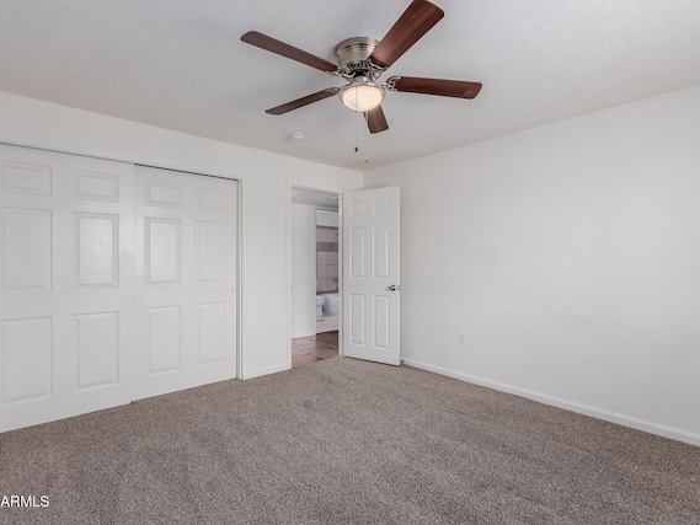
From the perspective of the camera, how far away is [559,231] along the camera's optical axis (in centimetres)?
297

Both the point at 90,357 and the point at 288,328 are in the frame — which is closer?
the point at 90,357

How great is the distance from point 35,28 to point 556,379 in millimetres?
4059

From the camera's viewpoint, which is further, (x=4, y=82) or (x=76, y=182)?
(x=76, y=182)

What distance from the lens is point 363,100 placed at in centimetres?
190

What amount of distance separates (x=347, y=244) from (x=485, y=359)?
2056 mm

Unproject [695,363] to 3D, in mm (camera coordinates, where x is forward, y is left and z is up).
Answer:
(2352, -2278, -665)

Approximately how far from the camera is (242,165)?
12.0ft

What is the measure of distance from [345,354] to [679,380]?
3.12m

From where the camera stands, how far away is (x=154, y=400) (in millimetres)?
3114

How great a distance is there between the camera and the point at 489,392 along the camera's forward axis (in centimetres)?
329

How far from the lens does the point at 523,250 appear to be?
126 inches

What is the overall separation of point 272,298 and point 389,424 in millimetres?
1867

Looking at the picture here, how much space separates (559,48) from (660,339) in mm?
2055

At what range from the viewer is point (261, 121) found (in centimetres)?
296

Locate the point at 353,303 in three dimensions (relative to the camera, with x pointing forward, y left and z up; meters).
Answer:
(4.43, -0.04, -0.50)

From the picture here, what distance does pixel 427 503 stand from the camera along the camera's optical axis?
1792 millimetres

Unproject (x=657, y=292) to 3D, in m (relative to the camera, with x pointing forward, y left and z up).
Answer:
(2.49, -2.14, -0.21)

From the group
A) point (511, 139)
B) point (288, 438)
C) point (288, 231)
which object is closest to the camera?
point (288, 438)

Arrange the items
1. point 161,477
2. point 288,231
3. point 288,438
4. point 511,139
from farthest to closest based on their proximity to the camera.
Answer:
point 288,231 > point 511,139 > point 288,438 > point 161,477

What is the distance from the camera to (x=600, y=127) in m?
2.73

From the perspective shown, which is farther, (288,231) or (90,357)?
(288,231)

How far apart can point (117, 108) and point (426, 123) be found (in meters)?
2.39
